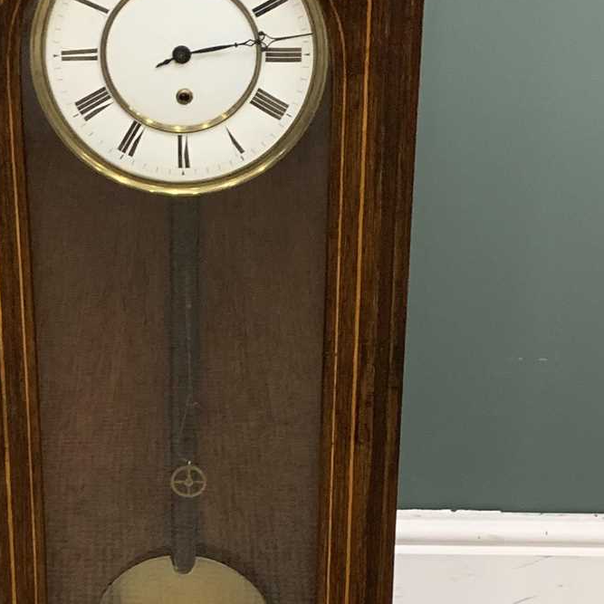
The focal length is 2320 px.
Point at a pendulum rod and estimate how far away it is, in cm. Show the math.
Pixel: (186, 384)
Edge pixels: (183, 196), (186, 574)
Size in the image = sqrt((186 - 183)**2 + (574 - 196)**2) = 378 px
Actual size ~ 25.8 cm
Depth = focal length * actual size / size in the image = 2320 * 25.8 / 378 = 158.3 cm
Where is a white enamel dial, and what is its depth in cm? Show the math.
Pixel: (179, 55)
Edge pixels: (35, 31), (323, 77)
Size in the image = sqrt((323 - 35)**2 + (77 - 31)**2) = 292 px
Actual size ~ 18.5 cm
Depth = focal length * actual size / size in the image = 2320 * 18.5 / 292 = 147.0 cm
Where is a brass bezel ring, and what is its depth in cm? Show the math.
Pixel: (141, 180)
Edge pixels: (30, 47), (323, 80)
Size in the image = sqrt((323 - 30)**2 + (80 - 47)**2) = 295 px
Actual size ~ 19.0 cm
Depth = focal length * actual size / size in the image = 2320 * 19.0 / 295 = 149.4 cm
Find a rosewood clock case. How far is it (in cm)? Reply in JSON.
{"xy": [115, 303], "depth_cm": 156.3}
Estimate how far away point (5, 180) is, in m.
1.509
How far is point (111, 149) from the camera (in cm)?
149.9
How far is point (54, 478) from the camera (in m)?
1.612
